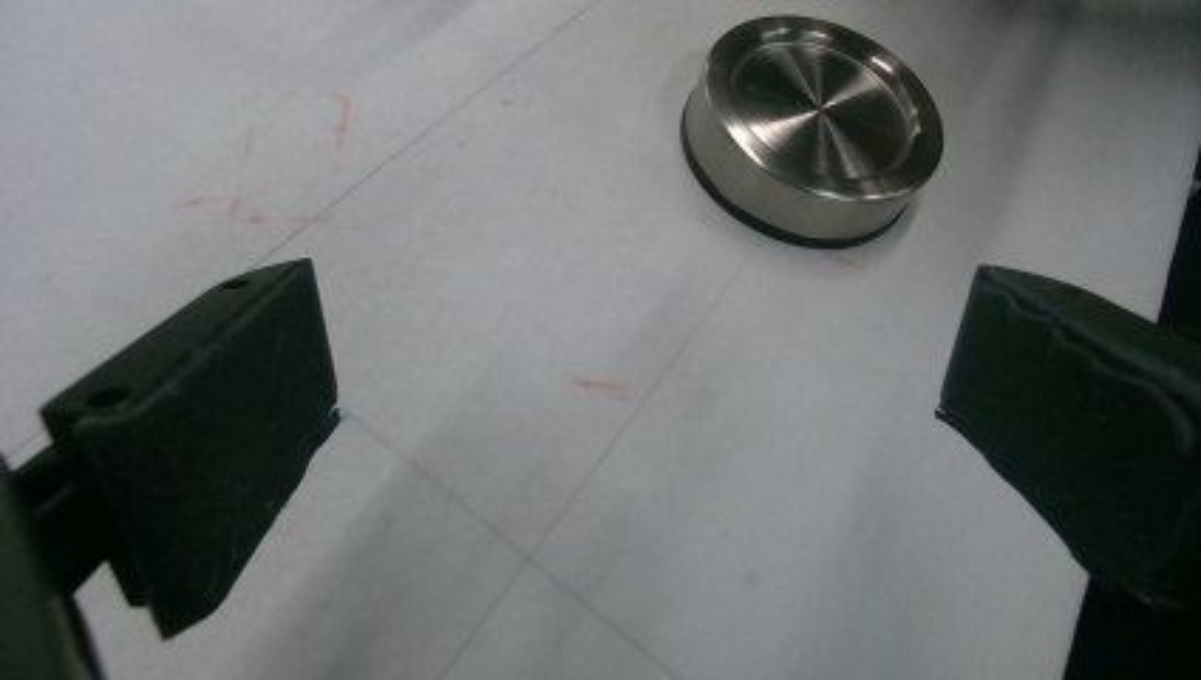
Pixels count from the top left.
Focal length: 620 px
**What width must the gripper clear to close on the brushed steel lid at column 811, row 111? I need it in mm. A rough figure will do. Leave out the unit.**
66

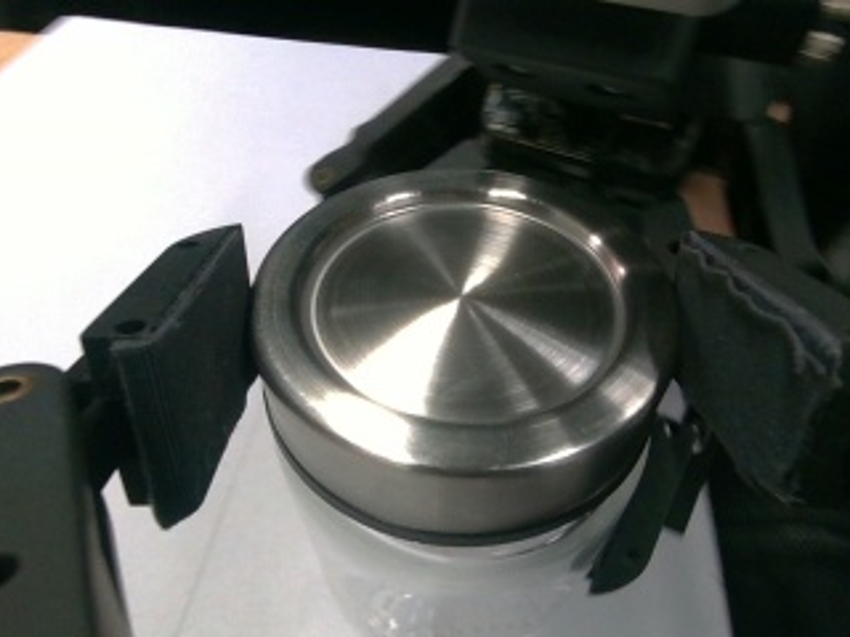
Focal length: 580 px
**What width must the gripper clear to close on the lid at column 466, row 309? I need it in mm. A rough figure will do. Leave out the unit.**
66

